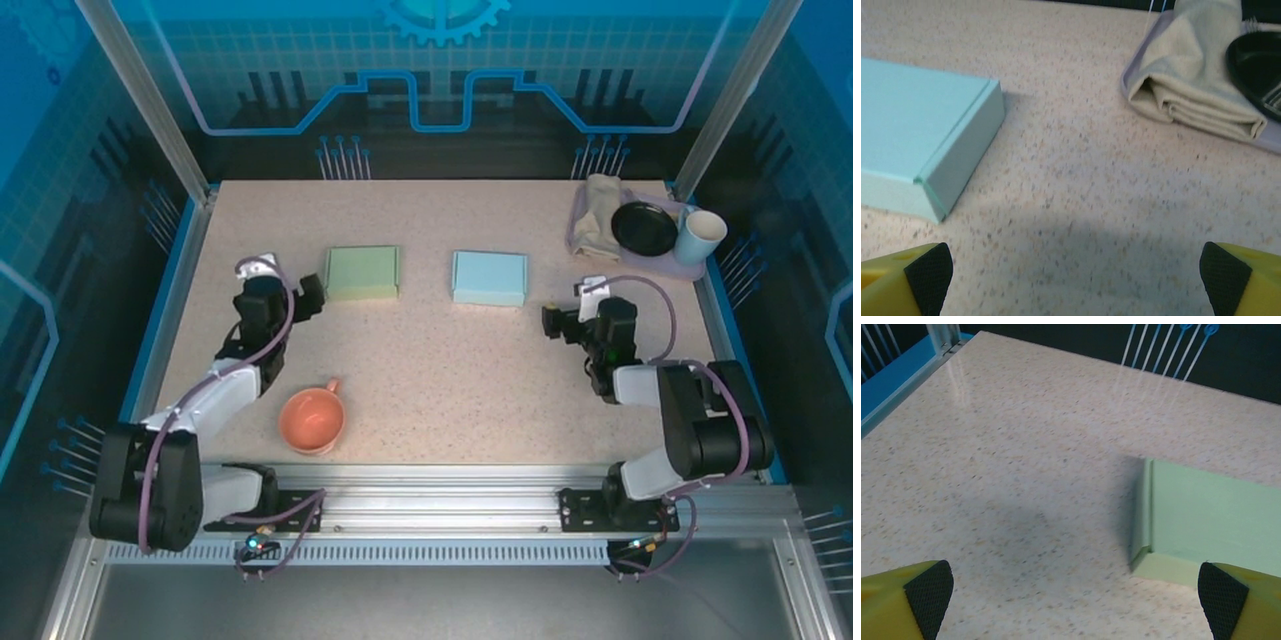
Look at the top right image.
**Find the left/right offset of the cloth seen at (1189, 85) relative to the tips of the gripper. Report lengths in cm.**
8.8cm right

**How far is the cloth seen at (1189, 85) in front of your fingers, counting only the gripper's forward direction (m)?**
0.133m

